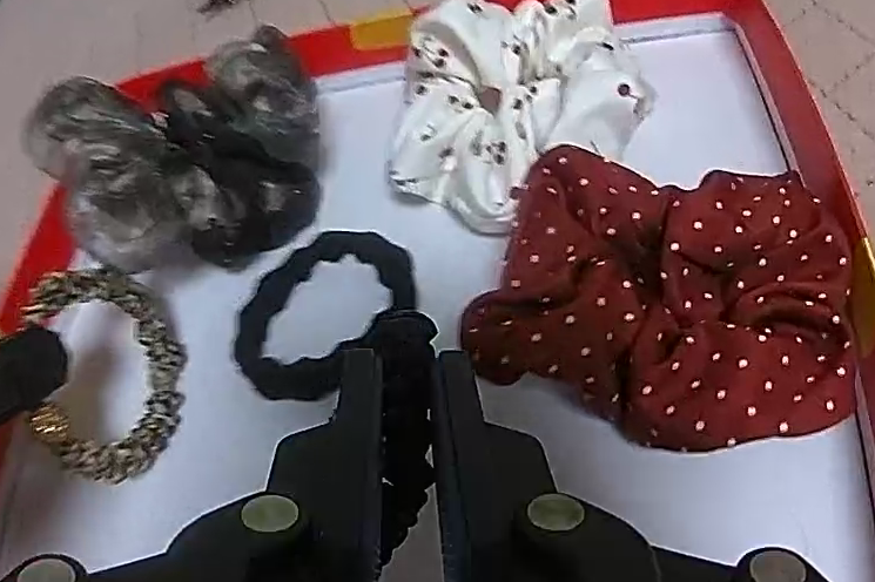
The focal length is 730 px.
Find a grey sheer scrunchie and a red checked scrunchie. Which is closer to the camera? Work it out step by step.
Grey sheer scrunchie: at (215, 171), depth ~ 21.4 cm
Red checked scrunchie: at (691, 315), depth ~ 15.1 cm
Comparison: 15.1 < 21.4
Answer: red checked scrunchie
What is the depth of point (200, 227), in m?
0.206
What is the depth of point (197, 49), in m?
0.360
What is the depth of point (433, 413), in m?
0.108
